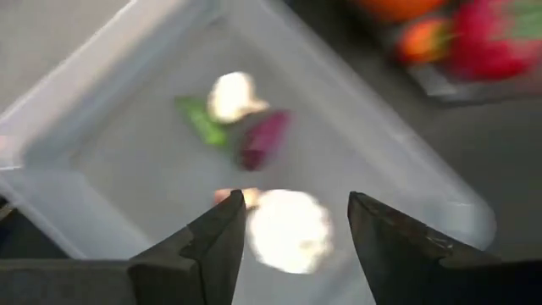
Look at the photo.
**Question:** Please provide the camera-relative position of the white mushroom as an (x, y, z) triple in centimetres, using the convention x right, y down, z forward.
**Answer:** [1.0, 5.1, 18.6]

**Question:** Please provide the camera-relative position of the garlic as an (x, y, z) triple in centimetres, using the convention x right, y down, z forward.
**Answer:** [-3.1, -4.7, 21.5]

